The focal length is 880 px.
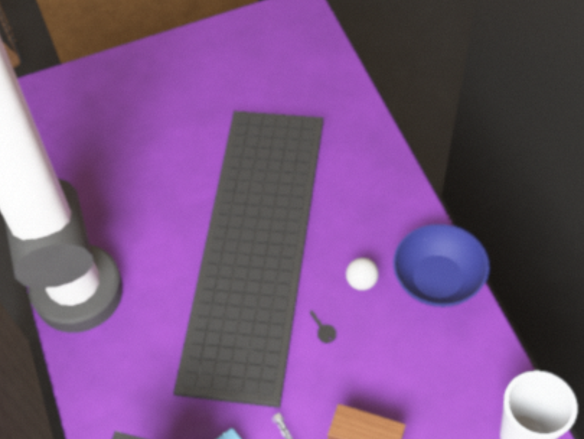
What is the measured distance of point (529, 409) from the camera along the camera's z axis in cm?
100.6

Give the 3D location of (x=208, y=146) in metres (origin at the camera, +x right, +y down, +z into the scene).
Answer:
(-0.119, -0.103, 1.260)

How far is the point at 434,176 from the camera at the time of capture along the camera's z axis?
2.164 m

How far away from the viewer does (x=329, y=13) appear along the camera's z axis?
54.65 inches

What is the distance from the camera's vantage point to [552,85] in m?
1.446

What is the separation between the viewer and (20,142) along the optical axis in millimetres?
843

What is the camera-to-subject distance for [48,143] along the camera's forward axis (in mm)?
1277

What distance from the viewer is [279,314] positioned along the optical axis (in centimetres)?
109.2

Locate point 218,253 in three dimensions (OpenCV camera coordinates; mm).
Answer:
(-95, 44, 1143)

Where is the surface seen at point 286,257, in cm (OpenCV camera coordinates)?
(-0.7, 4.9, 113.9)

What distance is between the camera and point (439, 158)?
2194mm

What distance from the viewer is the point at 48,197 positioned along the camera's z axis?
36.35 inches
